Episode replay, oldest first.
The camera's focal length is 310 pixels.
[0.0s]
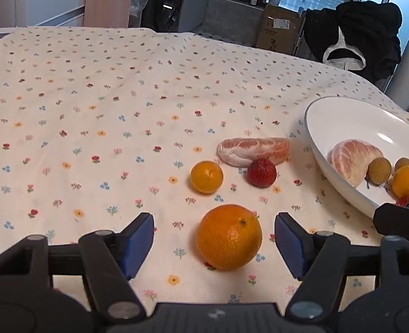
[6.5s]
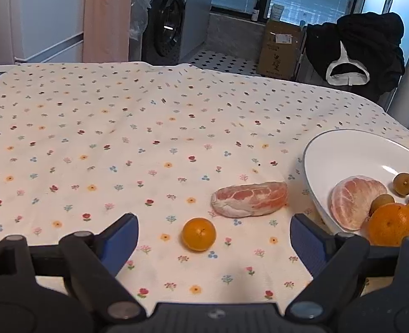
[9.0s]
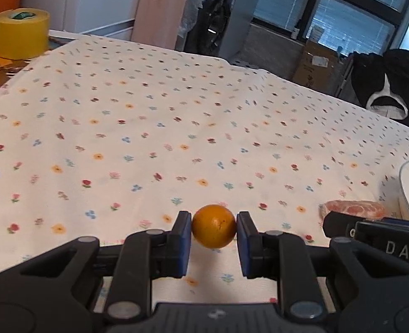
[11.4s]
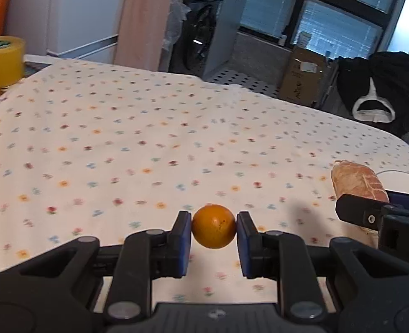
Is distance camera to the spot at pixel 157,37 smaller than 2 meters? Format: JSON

{"result": true}

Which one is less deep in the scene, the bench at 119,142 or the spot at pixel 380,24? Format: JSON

{"result": "bench at 119,142"}

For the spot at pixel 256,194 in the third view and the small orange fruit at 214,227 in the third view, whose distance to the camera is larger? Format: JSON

{"result": "spot at pixel 256,194 in the third view"}

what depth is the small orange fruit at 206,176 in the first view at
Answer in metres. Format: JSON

{"result_m": 0.235}

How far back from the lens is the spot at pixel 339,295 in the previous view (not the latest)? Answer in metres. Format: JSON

{"result_m": 0.077}

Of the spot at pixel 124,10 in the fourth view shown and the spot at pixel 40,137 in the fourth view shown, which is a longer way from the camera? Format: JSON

{"result": "spot at pixel 124,10 in the fourth view shown"}

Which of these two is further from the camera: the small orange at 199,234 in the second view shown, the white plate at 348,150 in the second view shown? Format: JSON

{"result": "white plate"}

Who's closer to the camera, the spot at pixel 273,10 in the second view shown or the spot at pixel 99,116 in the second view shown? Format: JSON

{"result": "spot at pixel 99,116 in the second view shown"}

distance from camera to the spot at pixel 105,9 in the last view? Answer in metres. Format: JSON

{"result_m": 0.935}

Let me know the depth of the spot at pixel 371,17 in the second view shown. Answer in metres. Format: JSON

{"result_m": 1.056}

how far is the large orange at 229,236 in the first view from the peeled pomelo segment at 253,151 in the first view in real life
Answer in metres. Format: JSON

{"result_m": 0.107}

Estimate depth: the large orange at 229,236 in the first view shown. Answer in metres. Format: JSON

{"result_m": 0.178}

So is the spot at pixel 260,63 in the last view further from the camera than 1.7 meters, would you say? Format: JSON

{"result": true}

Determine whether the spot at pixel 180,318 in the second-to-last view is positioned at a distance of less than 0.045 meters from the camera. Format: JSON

{"result": false}

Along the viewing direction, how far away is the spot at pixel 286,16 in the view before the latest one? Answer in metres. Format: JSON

{"result_m": 2.515}

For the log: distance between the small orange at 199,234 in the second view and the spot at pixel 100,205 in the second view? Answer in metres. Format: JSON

{"result_m": 0.089}

